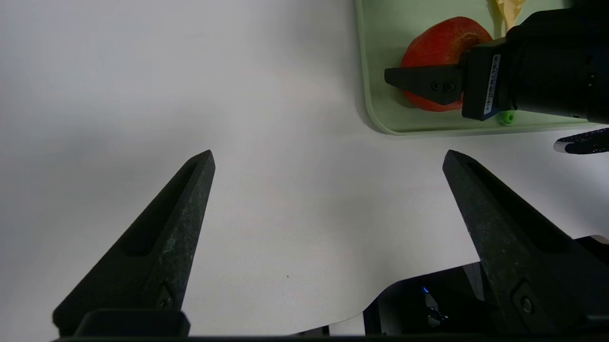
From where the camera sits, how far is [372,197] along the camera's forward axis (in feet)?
0.99

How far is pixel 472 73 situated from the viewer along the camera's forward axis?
0.698 feet

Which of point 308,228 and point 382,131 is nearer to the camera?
point 308,228

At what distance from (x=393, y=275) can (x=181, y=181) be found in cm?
26.3

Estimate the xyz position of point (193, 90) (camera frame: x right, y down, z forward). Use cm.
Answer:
(-9.0, -6.5, 25.5)

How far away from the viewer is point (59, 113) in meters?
0.23

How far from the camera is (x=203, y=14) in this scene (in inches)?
10.20

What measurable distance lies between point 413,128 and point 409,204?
0.260ft

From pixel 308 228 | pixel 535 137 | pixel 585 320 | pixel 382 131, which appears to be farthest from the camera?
pixel 535 137

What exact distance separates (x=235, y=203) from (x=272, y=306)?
97 mm

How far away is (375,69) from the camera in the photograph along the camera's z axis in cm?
30.5

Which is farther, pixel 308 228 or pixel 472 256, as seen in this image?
pixel 472 256

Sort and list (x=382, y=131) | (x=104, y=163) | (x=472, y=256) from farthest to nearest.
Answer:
(x=472, y=256)
(x=382, y=131)
(x=104, y=163)

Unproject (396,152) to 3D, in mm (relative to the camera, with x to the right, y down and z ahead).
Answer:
(97, -16, 311)

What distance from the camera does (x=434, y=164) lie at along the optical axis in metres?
0.33

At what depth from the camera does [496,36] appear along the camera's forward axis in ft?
1.16

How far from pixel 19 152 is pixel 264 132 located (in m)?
0.18

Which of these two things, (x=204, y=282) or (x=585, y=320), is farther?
(x=204, y=282)

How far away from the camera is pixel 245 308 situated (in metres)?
0.26

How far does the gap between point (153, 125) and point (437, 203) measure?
28.4 centimetres

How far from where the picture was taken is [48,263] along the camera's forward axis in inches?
8.65

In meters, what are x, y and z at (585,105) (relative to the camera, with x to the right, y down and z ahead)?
(0.165, -0.037, 0.176)

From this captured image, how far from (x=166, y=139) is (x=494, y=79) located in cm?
24.6
